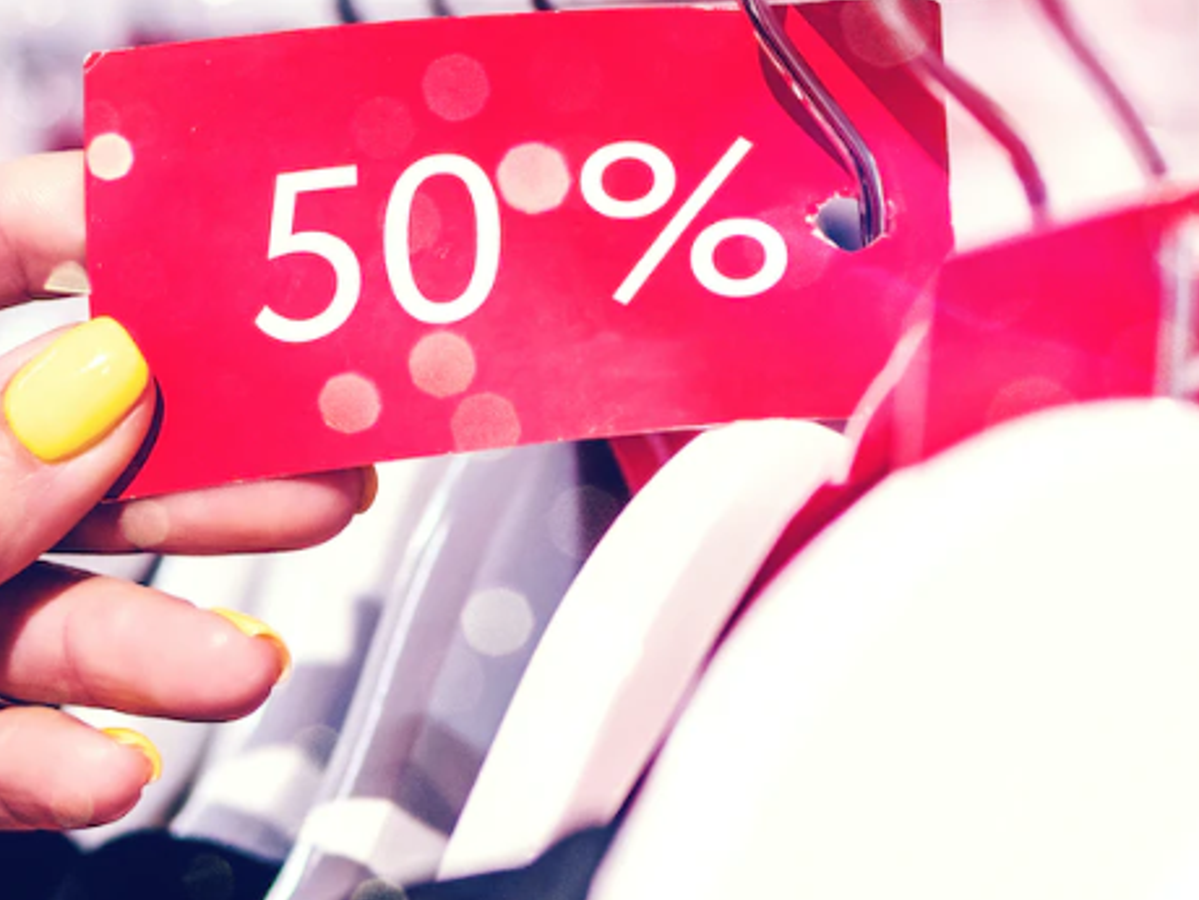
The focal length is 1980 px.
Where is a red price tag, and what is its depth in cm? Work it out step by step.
Location: (499, 230)
Endpoints: (89, 259), (947, 202)
Size in pixels = √((947 - 89)² + (259 - 202)²) = 860 px
True size ≈ 10.0 cm
Distance = focal length × true size / size in pixels = 1980 × 10.0 / 860 = 23.0 cm
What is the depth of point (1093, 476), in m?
0.215
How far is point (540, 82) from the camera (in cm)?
23.0
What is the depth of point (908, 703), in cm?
20.7
